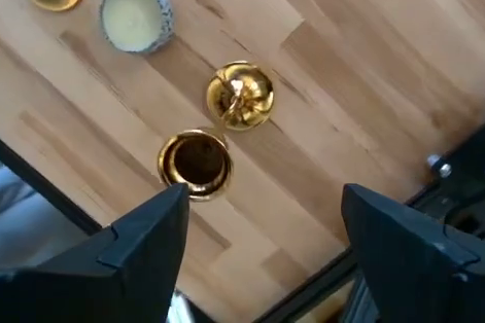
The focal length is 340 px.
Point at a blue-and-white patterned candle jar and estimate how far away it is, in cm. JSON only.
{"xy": [136, 13], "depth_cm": 29.1}
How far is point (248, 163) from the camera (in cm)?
34.8
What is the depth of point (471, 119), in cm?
31.3
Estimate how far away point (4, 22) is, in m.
0.336
